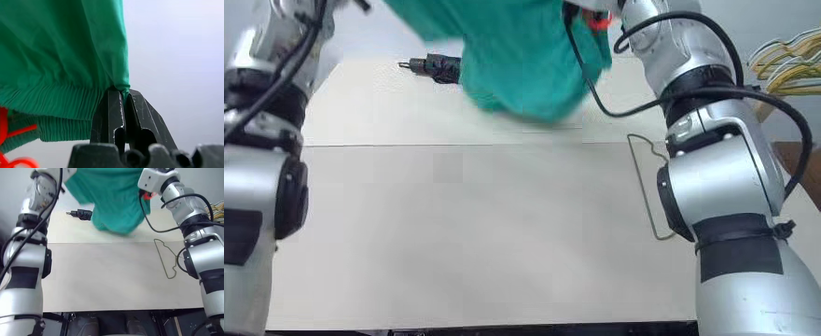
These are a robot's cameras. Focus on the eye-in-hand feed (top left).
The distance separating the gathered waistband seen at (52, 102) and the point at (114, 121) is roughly 2.8 inches.
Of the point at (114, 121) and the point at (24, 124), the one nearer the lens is the point at (114, 121).
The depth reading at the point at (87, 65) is 4.3 inches.
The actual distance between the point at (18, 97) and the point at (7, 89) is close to 0.6 inches.
